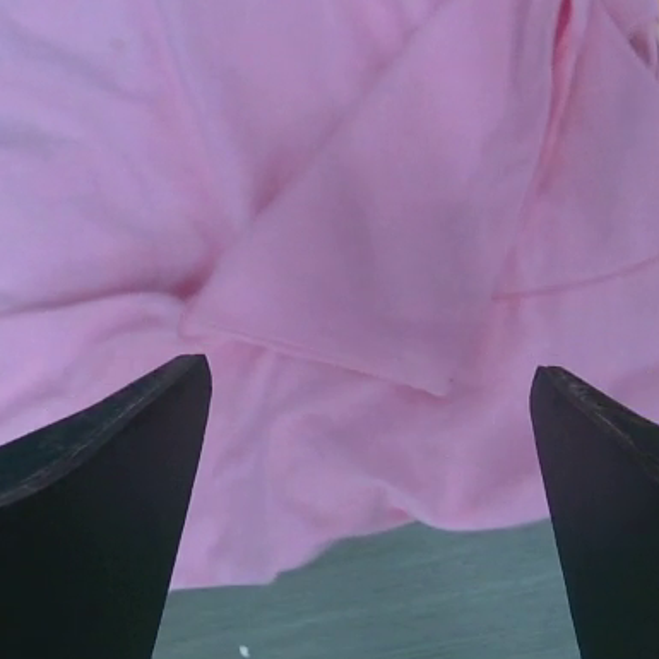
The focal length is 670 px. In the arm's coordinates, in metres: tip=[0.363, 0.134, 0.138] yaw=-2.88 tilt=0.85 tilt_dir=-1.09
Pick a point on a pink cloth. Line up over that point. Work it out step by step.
Pink cloth: pixel (348, 146)
Going straight down, the gripper lands at: (438, 335)
Gap right in the picture ≈ -0.036 m
Gap up in the picture ≈ 0.073 m
Picture right, in the arm's axes = (cos(yaw), sin(yaw)) = (cos(-2.88), sin(-2.88)) = (-0.966, -0.259)
Picture up, in the arm's axes = (-sin(yaw), cos(yaw)) = (0.259, -0.966)
Move = gap right × picture right + gap up × picture up = -0.036 × (-0.966, -0.259) + 0.073 × (0.259, -0.966) = (0.054, -0.061) m
Goal = tip + move = (0.363, 0.134) + (0.054, -0.061) = (0.417, 0.073) m
Length of the move = √(0.054² + (-0.061)²) = 0.081 m
Lined up before the move (within 0.02 m)? 0.081 ≥ 0.02, so no
